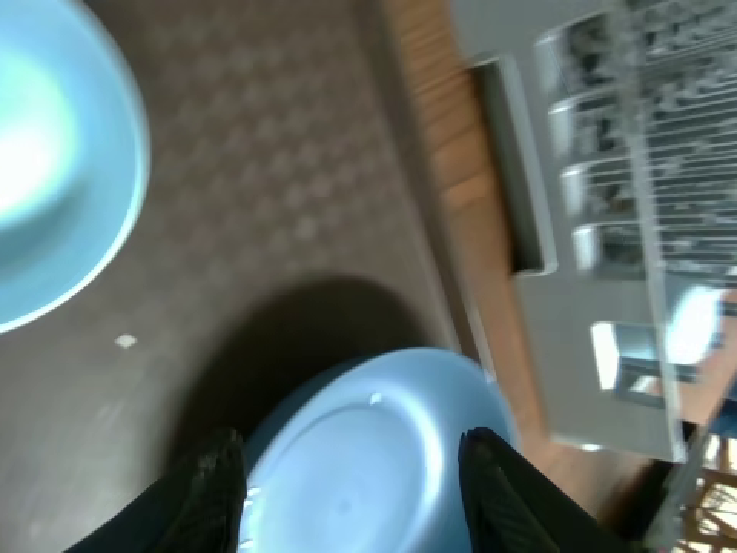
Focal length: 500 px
(1) Quick one: depth of pixel (28, 351)? Report lengths in inches. Just the number.
Solution: 7.5
(2) Guess how far pixel (522, 40) is from the lens. Report lengths in inches. Just the number.
Solution: 11.7
(3) Pick the nearer of pixel (633, 131) and pixel (25, 257).
Solution: pixel (25, 257)
(4) Estimate how far from the lens pixel (496, 481) is. Report lengths in inches. Just the number.
Solution: 2.9
(5) How far back from the lens is pixel (349, 248)? Report lengths in inches. Just the number.
Solution: 11.2
(6) Could you check if pixel (575, 324) is closer to the camera than 8.6 inches? Return a boolean.
Solution: false
(7) From pixel (28, 351), how far is pixel (349, 248)? Report lengths in inches. Just the number.
Solution: 6.3
